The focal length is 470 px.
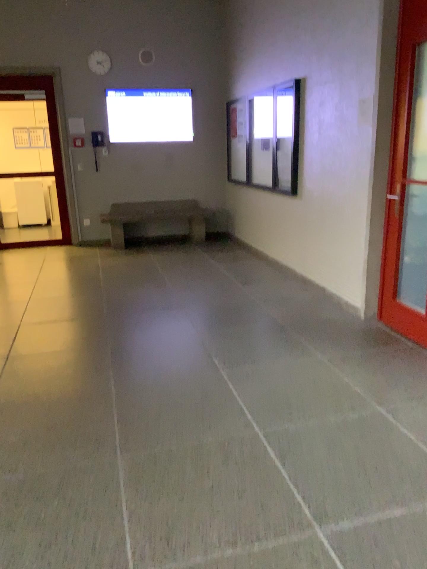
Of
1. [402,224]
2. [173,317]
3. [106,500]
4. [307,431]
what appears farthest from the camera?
[173,317]

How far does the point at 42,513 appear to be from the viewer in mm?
1868

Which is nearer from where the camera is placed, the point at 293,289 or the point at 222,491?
the point at 222,491

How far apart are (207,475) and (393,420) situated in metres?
1.01

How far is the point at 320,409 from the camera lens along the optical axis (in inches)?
99.7

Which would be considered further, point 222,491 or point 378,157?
point 378,157

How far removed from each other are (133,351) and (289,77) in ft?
10.7

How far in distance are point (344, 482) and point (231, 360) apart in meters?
1.29

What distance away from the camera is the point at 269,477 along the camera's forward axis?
6.66ft

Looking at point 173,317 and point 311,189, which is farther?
point 311,189

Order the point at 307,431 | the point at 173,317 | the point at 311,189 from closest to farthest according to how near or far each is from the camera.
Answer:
the point at 307,431, the point at 173,317, the point at 311,189

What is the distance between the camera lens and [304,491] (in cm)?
194

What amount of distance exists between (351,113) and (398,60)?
622 millimetres

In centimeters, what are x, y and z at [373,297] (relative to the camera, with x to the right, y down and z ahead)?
(125, 15, 365)

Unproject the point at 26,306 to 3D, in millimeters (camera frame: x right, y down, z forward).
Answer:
(-1697, 260, 4305)

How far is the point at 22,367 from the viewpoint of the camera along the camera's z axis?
3.14 metres

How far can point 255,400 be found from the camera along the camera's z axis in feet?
8.68

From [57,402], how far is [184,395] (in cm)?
72

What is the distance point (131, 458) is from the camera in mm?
2186

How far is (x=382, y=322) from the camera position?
3627 millimetres

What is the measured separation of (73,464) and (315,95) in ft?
12.0

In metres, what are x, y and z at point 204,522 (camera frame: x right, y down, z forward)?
(-0.03, 0.93, 1.80)

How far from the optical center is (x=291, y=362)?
10.2 feet
